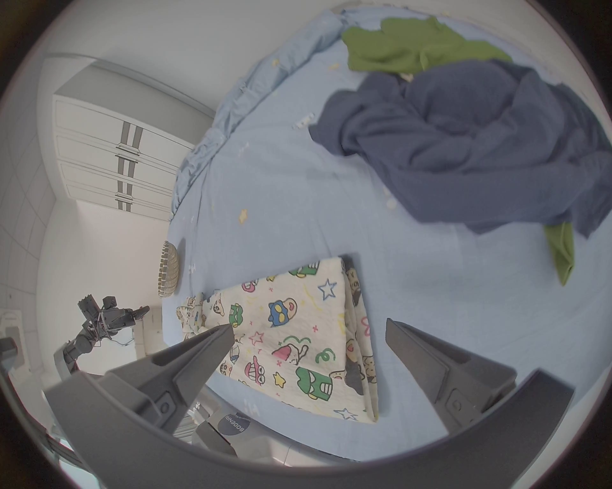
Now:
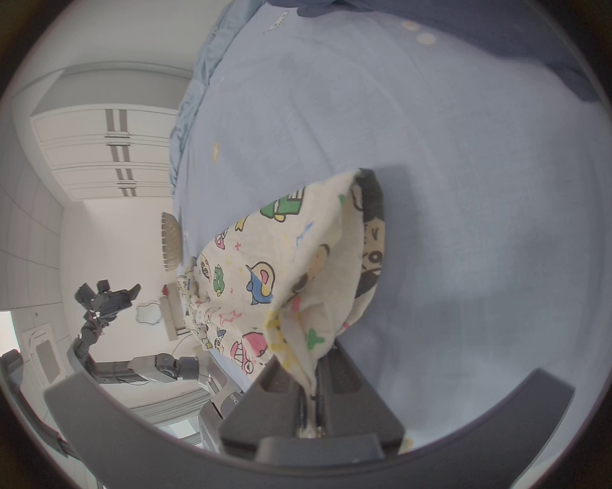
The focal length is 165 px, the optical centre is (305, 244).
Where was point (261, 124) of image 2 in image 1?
[289, 218]
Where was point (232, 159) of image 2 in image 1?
[261, 230]
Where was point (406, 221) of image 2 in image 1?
[363, 297]
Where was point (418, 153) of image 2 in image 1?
[370, 269]
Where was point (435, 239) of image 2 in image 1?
[374, 305]
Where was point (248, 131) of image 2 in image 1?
[277, 217]
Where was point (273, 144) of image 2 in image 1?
[298, 238]
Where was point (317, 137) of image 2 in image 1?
[326, 247]
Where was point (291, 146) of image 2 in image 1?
[311, 246]
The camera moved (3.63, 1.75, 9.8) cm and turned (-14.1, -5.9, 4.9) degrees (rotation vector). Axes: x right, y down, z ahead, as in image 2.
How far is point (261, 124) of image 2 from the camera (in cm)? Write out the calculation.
In image 1: (289, 218)
Lens distortion: too large to triangulate
Estimated depth ≈ 13.3 cm
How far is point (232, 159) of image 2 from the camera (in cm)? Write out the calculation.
In image 1: (261, 230)
Lens distortion: too large to triangulate
Estimated depth ≈ 18.0 cm
